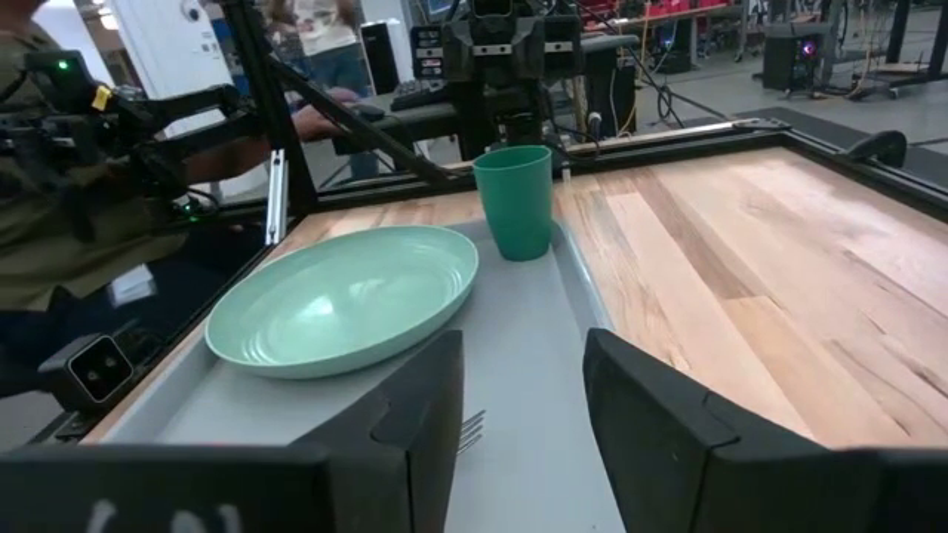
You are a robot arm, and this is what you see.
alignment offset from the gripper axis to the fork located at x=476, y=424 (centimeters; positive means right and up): -1.4, -14.2
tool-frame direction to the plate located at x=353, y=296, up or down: down
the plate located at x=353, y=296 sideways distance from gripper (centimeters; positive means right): -14.0
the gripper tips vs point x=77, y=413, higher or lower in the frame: higher
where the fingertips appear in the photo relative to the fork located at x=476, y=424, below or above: above
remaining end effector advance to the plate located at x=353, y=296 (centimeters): 35.0
